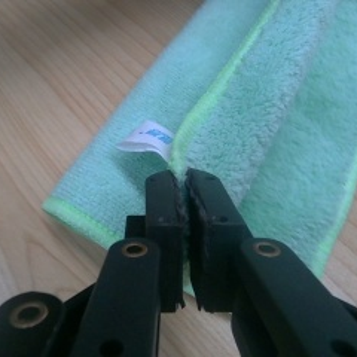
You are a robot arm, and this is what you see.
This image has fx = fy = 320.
[request] Checking: how far is the white label at <149, 137> from my camera right now, in mm? Number only.
[reply] 160
[request] Give me the difference in range between the cloth at <285, 97> and the surface at <195, 177>, the first being farther. Report lengths in mm. Number only.
[reply] 61
[request] Judging by depth only, is the surface at <309, 273> nearer to the viewer than the surface at <268, 180>? True or false?
[reply] true
